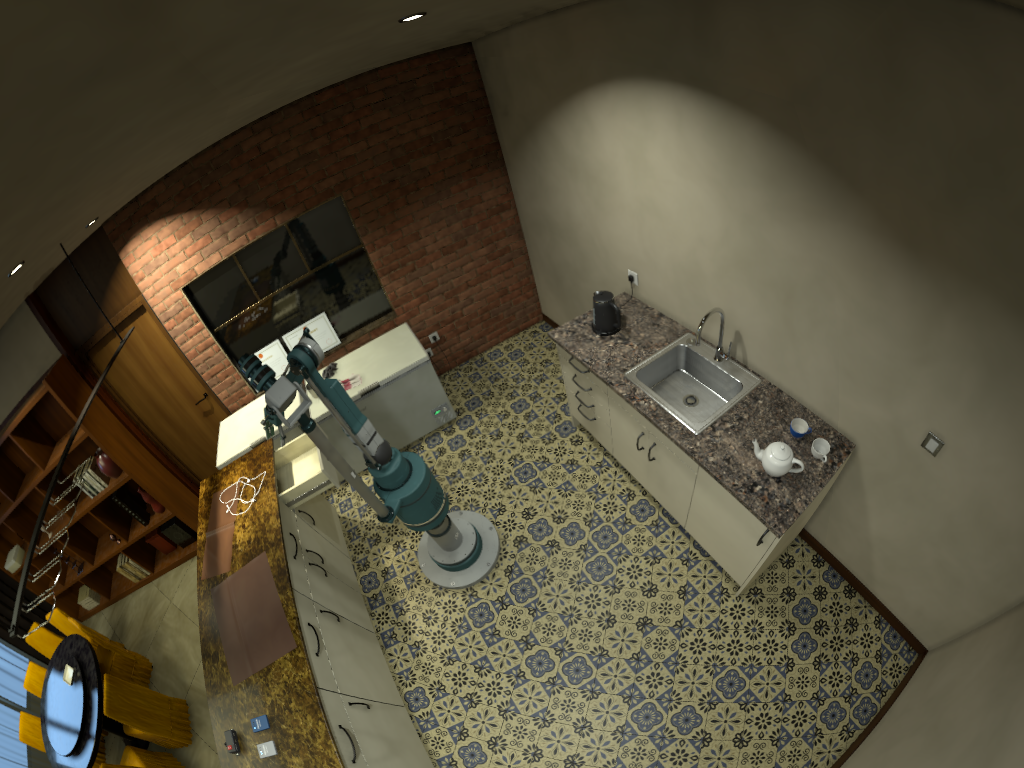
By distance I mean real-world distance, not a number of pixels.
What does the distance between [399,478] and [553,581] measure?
113.1 centimetres

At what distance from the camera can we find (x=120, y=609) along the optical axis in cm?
252.1

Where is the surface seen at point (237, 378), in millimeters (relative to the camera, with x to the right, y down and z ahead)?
(-2243, -45, 2897)

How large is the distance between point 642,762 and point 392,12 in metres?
3.200

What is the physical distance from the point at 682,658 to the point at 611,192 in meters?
2.611

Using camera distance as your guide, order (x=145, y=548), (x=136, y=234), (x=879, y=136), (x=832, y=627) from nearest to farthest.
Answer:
(x=879, y=136) → (x=832, y=627) → (x=136, y=234) → (x=145, y=548)

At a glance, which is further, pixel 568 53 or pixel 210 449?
pixel 210 449

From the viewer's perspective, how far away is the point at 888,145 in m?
0.743

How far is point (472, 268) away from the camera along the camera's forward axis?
136.81 inches

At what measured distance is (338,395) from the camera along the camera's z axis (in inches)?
62.17

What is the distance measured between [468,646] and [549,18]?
140.21 inches

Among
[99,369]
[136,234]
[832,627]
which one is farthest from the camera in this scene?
[99,369]

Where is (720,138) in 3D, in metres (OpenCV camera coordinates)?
(0.844, -0.993, 1.336)

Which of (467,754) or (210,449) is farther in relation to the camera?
(210,449)

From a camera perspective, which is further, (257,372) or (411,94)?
(411,94)

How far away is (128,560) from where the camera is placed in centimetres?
255.2

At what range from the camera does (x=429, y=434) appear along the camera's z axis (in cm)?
339.2

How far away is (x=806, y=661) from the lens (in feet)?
4.855

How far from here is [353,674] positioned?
1563mm

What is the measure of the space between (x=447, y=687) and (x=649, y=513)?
1616 mm

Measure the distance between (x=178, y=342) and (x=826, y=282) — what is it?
13.034ft

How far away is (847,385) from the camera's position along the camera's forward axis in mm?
1353

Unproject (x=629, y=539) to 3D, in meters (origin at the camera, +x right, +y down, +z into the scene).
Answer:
(0.715, 0.946, 2.348)
